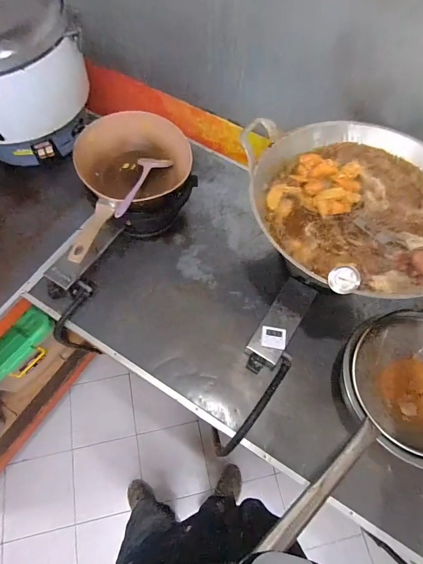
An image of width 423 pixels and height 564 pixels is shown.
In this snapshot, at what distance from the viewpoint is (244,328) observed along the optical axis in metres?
0.848

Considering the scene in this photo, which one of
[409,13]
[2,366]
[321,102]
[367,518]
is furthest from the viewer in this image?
[2,366]

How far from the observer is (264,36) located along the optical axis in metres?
0.928

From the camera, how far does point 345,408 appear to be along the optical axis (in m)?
0.741

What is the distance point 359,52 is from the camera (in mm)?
858

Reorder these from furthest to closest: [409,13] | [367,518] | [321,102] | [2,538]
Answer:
[2,538], [321,102], [409,13], [367,518]

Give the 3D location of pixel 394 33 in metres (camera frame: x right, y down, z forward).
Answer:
(0.446, -0.597, 0.816)

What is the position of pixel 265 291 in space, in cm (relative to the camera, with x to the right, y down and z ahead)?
(15.3, 3.3, 86.9)

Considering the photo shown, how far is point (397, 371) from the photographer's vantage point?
2.358 ft

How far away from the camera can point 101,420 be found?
4.790ft

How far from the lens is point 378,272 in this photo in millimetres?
667

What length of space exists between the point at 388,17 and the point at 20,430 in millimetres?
1819

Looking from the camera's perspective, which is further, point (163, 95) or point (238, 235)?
point (163, 95)

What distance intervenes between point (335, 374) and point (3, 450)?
1330 millimetres

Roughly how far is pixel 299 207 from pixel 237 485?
1.201m

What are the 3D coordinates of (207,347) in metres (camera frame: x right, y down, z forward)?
(-0.010, 0.186, 0.825)

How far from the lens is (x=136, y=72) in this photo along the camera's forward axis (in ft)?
4.067

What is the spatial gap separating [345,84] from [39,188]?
995 mm

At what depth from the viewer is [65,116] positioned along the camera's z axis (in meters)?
0.987

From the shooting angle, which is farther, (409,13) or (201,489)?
(201,489)

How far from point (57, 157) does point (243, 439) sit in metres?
1.032

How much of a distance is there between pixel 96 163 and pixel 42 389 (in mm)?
990

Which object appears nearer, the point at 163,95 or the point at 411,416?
the point at 411,416
